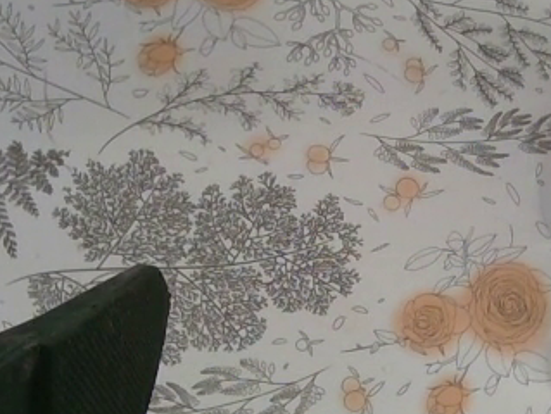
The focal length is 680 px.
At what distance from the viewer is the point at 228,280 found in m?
0.331

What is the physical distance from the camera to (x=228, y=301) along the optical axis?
329mm

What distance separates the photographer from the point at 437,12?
35.2 centimetres

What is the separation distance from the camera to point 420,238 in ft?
1.099

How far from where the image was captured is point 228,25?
34.9 cm

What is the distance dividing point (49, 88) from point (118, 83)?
32 mm

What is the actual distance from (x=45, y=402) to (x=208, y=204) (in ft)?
0.769

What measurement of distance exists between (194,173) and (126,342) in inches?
8.26

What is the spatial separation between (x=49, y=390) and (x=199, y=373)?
0.226 metres

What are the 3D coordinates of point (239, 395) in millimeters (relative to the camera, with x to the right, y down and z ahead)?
(-16, 89, 323)

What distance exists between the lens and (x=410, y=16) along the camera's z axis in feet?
1.153

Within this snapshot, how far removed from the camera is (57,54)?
34.5 cm

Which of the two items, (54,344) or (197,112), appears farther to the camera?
(197,112)

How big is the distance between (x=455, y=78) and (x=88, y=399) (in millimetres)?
281

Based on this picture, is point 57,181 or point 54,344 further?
point 57,181

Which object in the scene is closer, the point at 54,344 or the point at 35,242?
the point at 54,344

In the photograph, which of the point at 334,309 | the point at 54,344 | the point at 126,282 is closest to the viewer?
the point at 54,344

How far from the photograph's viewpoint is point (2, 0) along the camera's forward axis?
0.348m

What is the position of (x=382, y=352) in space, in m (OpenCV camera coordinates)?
(0.052, 0.071, 0.327)

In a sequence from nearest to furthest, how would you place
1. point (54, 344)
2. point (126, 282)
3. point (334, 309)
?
point (54, 344), point (126, 282), point (334, 309)

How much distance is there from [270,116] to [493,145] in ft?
0.382

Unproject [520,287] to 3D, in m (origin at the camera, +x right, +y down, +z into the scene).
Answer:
(0.125, 0.041, 0.333)

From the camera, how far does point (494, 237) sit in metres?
0.336
